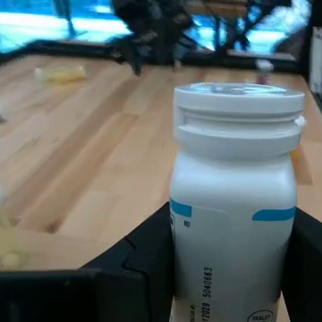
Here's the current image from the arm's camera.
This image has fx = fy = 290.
Query: Quick one: the white bottle at (234, 193) nearer the lens than point (314, 55)? True or false?
Result: true
Query: What depth does the camera see point (184, 211) at?
Result: Maybe 3.0 in.
Query: How far is point (55, 129) from me, looking through this camera?
Result: Maybe 18.6 in.
Query: What's the difference between how far point (123, 37) is and how far point (149, 194) is from the camera?
Result: Something like 9.0 in.
